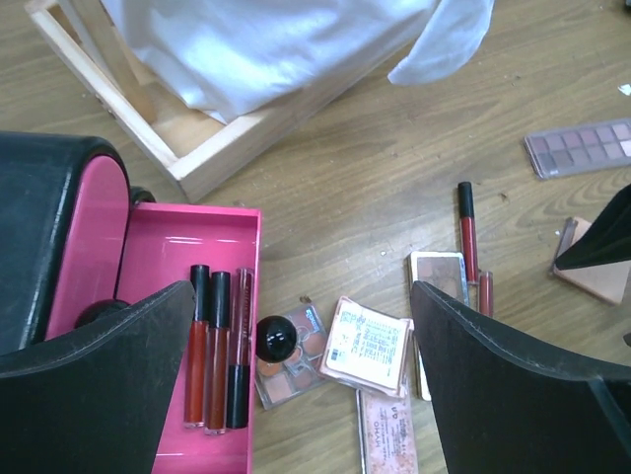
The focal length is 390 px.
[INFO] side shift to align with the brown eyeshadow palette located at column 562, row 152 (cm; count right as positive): 26.9
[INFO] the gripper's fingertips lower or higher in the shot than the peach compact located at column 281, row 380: higher
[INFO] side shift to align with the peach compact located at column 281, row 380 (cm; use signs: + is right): -2.4
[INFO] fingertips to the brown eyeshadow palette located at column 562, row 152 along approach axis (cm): 25.5
